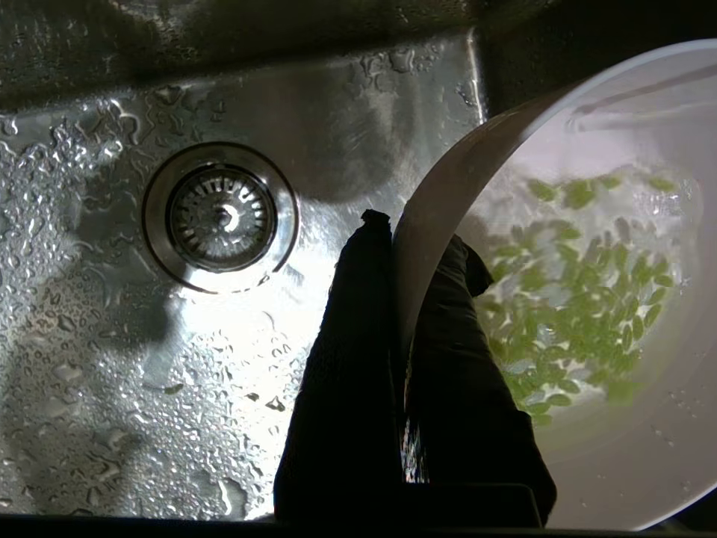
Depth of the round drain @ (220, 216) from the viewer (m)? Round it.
roughly 0.37 metres
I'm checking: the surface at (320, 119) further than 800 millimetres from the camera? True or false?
false
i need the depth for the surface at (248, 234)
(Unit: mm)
roughly 380 millimetres
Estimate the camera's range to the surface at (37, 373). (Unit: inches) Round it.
roughly 14 inches
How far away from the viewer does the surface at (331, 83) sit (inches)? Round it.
roughly 15 inches
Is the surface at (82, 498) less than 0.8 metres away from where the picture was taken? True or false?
true
